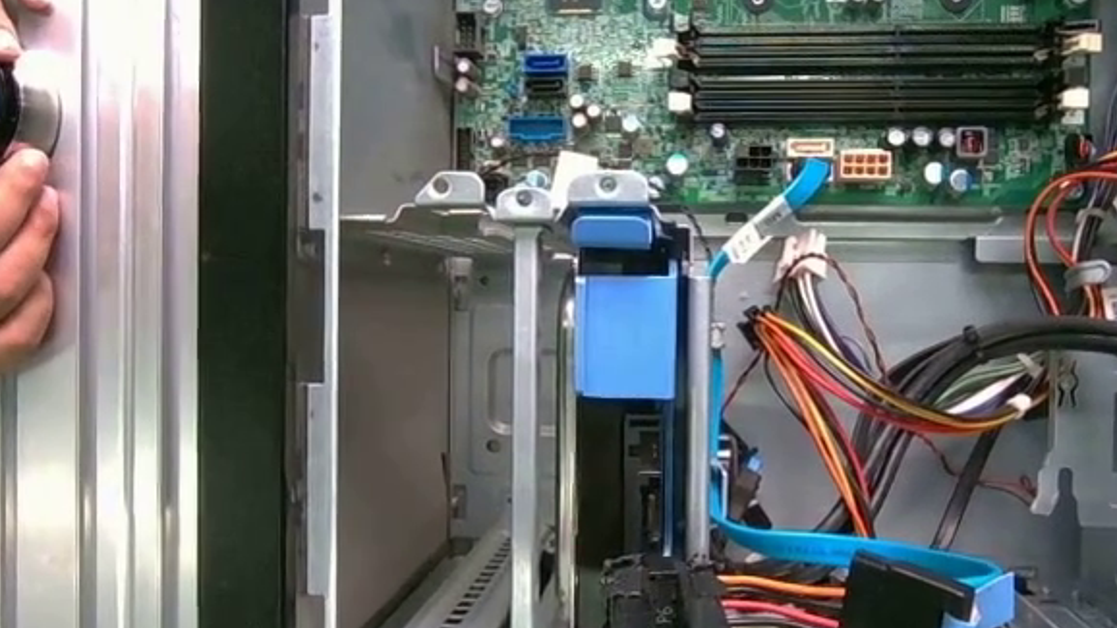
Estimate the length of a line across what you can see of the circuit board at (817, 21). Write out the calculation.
Actual size ≈ 24.3 cm
Opposite edges: (460, 21), (1083, 21)
Size in pixels = 1083 - 460 = 623 px
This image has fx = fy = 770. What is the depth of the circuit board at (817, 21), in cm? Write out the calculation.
Depth = focal length × actual size / size in pixels = 770 × 24.3 / 623 = 30.0 cm
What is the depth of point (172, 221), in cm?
34.6
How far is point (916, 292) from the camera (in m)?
0.308
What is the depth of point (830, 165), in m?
0.293
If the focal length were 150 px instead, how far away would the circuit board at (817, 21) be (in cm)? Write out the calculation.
Depth = focal length × actual size / size in pixels = 150 × 24.3 / 623 = 5.9 cm
